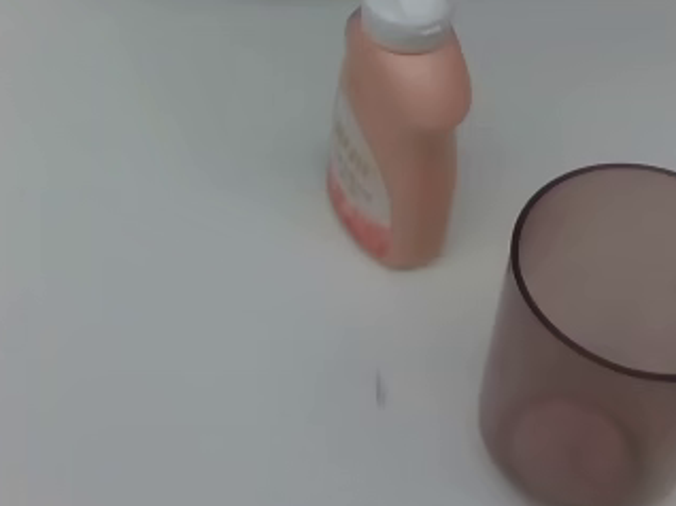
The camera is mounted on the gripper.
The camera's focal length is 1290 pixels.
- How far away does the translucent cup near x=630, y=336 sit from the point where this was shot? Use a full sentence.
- The camera is separated from the translucent cup near x=630, y=336 by 41.5 cm.
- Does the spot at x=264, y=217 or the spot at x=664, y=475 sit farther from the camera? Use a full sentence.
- Of the spot at x=264, y=217 and the spot at x=664, y=475, the one with the larger depth is the spot at x=264, y=217.
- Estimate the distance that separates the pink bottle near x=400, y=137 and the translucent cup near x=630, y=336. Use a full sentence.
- The straight-line distance between the pink bottle near x=400, y=137 and the translucent cup near x=630, y=336 is 9.4 cm.
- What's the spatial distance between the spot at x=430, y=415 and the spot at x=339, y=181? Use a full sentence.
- Taking depth into account, the spot at x=430, y=415 and the spot at x=339, y=181 are 8.8 cm apart.
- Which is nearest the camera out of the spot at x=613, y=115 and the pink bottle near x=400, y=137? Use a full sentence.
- The nearer to the camera, of the spot at x=613, y=115 and the pink bottle near x=400, y=137, is the pink bottle near x=400, y=137.
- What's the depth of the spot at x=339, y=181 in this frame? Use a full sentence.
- The camera sees the spot at x=339, y=181 at a depth of 46.1 cm.
